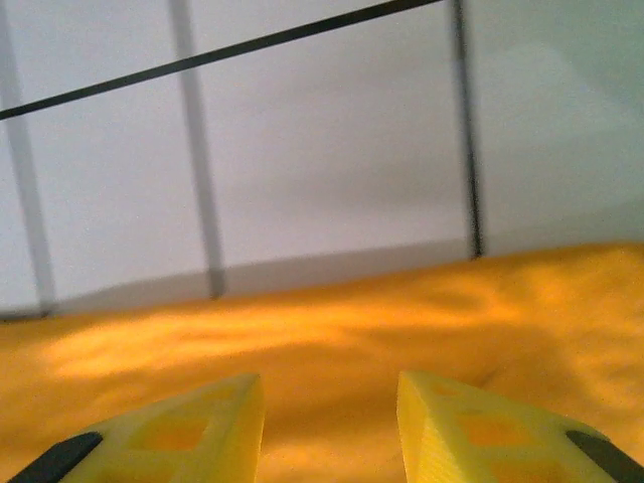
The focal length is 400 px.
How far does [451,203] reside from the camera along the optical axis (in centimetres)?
12.8

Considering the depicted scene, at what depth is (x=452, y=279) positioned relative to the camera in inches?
5.08

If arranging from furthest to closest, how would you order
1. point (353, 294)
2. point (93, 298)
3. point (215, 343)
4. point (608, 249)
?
point (93, 298), point (215, 343), point (353, 294), point (608, 249)

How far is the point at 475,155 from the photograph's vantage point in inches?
4.86

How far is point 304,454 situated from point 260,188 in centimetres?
10.4

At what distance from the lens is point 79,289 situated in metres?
0.185

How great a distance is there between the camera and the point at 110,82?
165 mm

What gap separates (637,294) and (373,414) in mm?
91

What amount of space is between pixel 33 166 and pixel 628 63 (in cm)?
23.3

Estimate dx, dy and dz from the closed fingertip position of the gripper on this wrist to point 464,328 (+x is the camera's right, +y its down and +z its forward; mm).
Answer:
(45, -7, 37)

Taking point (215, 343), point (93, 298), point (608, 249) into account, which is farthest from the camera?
point (93, 298)

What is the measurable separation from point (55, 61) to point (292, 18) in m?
0.113

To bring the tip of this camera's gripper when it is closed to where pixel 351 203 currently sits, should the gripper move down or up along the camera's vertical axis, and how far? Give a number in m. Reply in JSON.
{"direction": "up", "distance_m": 0.049}

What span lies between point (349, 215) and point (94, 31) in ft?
0.438

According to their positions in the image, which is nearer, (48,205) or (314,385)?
(314,385)

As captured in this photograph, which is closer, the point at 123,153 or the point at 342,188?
the point at 342,188

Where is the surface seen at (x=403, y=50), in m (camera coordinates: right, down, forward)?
(0.026, -0.062, 0.126)

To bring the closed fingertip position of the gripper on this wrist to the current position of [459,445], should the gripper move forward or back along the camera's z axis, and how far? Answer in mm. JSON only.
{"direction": "back", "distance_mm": 33}

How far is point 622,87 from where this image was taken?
0.109 m

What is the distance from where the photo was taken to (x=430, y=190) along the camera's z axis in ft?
0.424

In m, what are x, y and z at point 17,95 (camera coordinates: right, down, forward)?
(-0.141, -0.070, 0.183)

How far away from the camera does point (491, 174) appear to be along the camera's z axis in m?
0.123

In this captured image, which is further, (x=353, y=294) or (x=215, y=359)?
(x=215, y=359)

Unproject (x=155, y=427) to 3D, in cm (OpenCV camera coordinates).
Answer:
(-2.9, 3.2, 6.9)

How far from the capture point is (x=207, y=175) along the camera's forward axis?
0.510 feet

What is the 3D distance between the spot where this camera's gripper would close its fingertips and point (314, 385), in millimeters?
60

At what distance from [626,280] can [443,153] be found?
6.4cm
